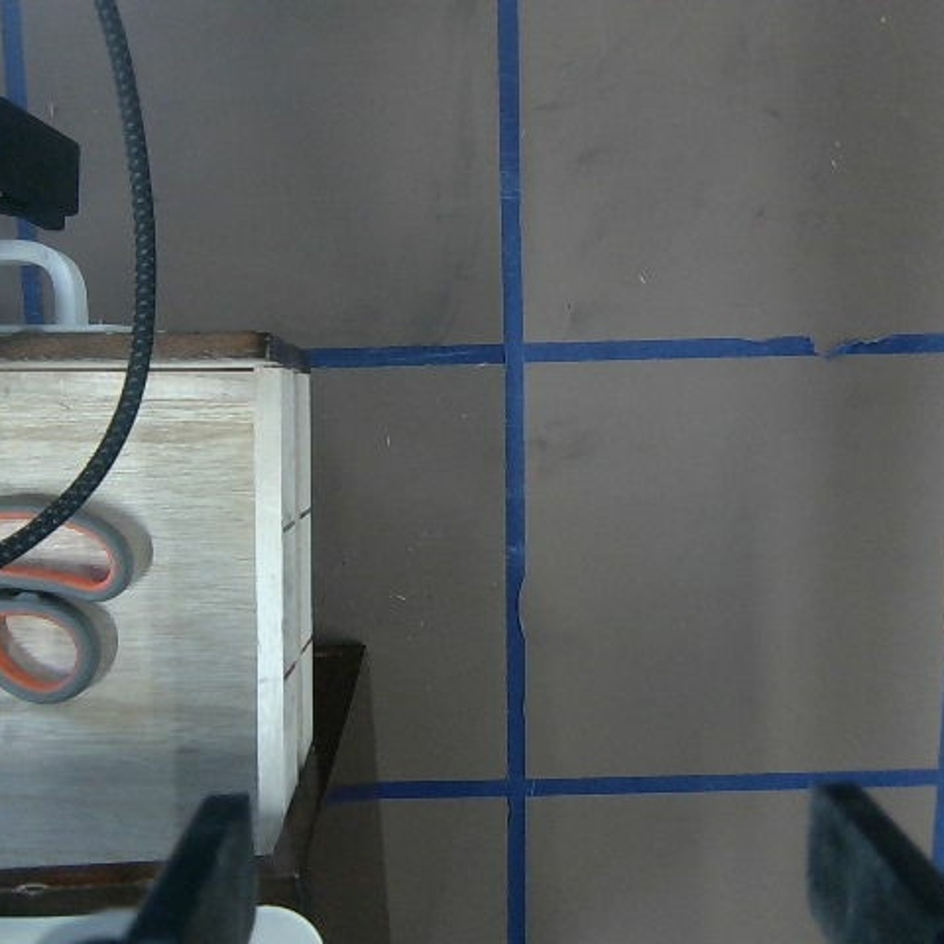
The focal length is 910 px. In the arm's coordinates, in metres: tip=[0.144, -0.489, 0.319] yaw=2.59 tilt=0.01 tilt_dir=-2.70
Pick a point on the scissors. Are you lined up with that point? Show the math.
Scissors: pixel (40, 644)
Going straight down, the gripper lands at: (481, 525)
Gap right in the picture ≈ -0.180 m
Gap up in the picture ≈ -0.025 m
Picture right, in the arm's axes = (cos(yaw), sin(yaw)) = (cos(2.59), sin(2.59)) = (-0.852, 0.524)
Picture up, in the arm's axes = (-sin(yaw), cos(yaw)) = (-0.524, -0.852)
Move = gap right · picture right + gap up · picture up = -0.180 · (-0.852, 0.524) + (-0.025) · (-0.524, -0.852) = (0.166, -0.073) m
Target = tip + move = (0.144, -0.489) + (0.166, -0.073) = (0.310, -0.562) m
Distance to move = √(0.166² + (-0.073)²) = 0.181 m
Lined up (within 0.02 m)? 0.181 ≥ 0.02, so no
